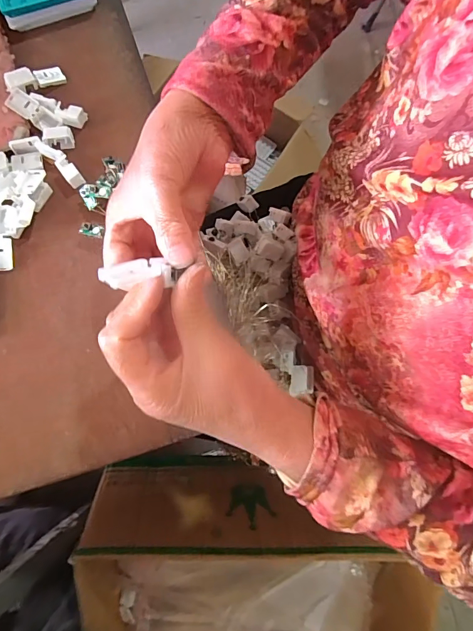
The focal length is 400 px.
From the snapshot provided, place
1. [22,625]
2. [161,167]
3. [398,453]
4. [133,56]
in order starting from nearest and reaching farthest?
[161,167], [398,453], [133,56], [22,625]

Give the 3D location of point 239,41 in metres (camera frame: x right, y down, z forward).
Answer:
(-0.001, -0.176, 0.232)

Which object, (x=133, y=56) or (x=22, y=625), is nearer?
(x=133, y=56)

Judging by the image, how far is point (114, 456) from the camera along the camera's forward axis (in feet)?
0.962

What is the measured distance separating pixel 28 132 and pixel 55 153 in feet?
0.142

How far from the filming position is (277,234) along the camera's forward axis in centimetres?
41.9

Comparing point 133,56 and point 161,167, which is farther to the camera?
point 133,56

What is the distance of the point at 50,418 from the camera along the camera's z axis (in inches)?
11.72

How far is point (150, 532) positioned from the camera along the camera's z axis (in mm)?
513

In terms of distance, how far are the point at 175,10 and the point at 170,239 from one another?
4.864ft

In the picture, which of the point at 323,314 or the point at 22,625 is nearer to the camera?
the point at 323,314

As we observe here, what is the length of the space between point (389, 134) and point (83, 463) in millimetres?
301

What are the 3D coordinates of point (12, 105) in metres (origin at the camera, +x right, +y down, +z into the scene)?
(-0.213, -0.201, 0.324)

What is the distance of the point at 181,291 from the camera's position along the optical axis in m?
0.202

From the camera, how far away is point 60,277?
313 millimetres

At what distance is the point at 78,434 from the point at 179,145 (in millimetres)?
221

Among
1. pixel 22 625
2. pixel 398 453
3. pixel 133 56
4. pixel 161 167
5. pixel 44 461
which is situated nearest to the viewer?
pixel 161 167

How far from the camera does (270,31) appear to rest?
0.241 metres

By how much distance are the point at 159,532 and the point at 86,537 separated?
0.090 meters

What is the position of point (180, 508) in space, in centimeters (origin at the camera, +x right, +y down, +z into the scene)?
(-8.5, 24.4, 54.9)

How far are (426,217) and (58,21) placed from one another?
0.413 m

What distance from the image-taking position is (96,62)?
1.157ft

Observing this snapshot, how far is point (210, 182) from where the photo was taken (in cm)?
25.9
